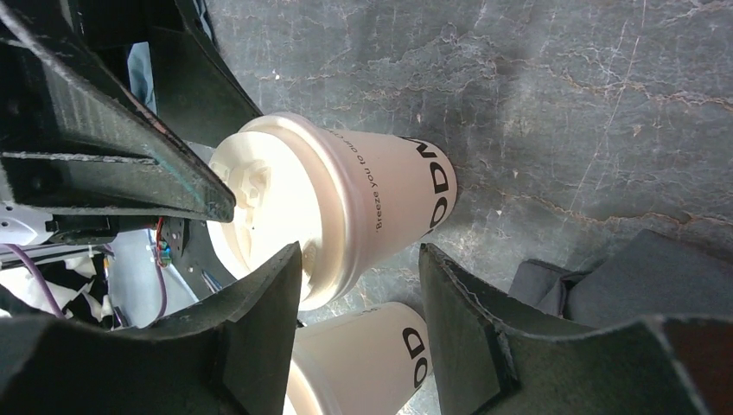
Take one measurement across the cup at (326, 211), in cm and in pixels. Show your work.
True size: about 8.0 cm
Endpoints: (306, 309), (343, 130)
Size in the image = sqrt((343 - 306)^2 + (309 - 130)^2) = 183 px
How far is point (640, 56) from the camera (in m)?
0.163
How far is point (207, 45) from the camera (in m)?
0.197
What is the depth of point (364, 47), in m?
0.268
